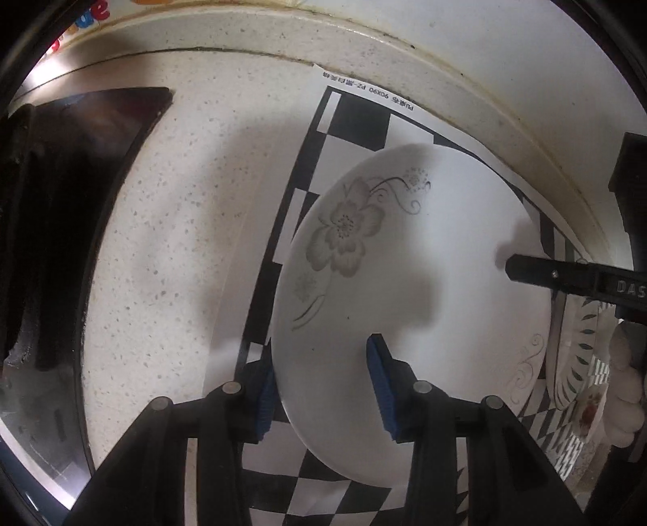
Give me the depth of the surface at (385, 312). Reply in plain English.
Seen from the camera, the surface at (385, 312) lies at a depth of 5.3 in.

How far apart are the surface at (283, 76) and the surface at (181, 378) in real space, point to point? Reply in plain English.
The vector from the surface at (283, 76) to the surface at (181, 378) has a length of 9.4 in.

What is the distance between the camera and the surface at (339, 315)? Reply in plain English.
The camera is separated from the surface at (339, 315) by 4.6 in.

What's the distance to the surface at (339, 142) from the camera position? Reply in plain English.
Along the camera's viewing axis, the surface at (339, 142) is 6.0 in out.

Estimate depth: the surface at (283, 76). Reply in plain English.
The surface at (283, 76) is at a depth of 6.1 in.

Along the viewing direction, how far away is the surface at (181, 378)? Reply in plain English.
The surface at (181, 378) sits 5.0 in from the camera.

